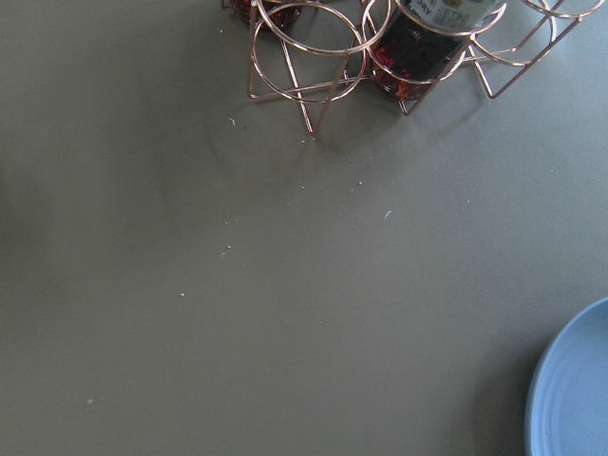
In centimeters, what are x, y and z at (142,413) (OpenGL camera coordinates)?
(-11.4, -12.9, -31.2)

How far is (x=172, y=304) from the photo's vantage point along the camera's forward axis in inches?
13.15

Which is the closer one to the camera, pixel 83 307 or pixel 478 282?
pixel 83 307

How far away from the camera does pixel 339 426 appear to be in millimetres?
330

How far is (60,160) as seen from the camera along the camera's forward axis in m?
0.351

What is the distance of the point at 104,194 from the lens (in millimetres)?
349

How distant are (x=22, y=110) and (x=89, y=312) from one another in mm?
176

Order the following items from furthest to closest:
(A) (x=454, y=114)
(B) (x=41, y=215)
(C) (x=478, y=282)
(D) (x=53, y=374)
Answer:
(A) (x=454, y=114)
(C) (x=478, y=282)
(B) (x=41, y=215)
(D) (x=53, y=374)

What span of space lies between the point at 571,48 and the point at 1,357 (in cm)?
59.1

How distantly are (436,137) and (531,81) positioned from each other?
0.427 feet

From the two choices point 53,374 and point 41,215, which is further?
point 41,215

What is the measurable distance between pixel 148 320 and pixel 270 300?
0.092m

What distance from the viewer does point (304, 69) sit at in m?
0.405

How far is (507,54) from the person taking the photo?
0.457 metres

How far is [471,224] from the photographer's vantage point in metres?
0.393

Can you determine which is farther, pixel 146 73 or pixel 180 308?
pixel 146 73

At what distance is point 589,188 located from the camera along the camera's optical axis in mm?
425

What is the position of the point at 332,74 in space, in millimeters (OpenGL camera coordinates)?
(25, 144, -407)

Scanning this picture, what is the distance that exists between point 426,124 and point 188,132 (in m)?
0.215

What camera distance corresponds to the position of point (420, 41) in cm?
33.3

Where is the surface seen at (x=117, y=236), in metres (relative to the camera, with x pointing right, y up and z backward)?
(-0.145, -0.004, -0.342)

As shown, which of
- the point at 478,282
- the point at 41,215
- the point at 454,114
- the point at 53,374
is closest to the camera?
the point at 53,374

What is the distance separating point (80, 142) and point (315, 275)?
0.218 metres
